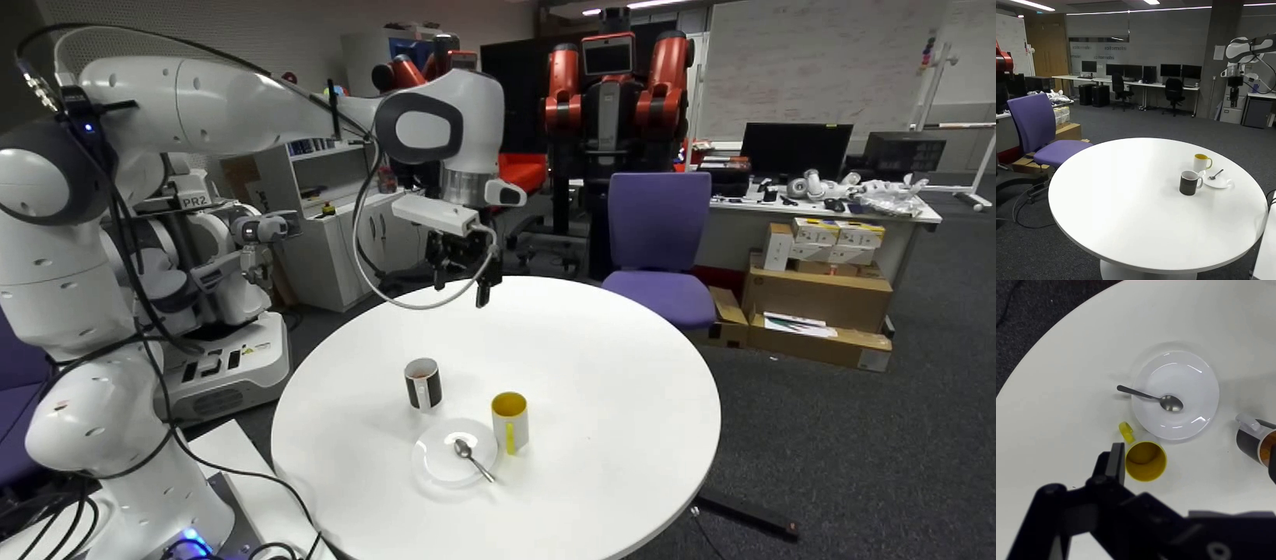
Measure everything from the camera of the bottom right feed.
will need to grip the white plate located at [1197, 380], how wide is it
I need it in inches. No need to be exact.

8

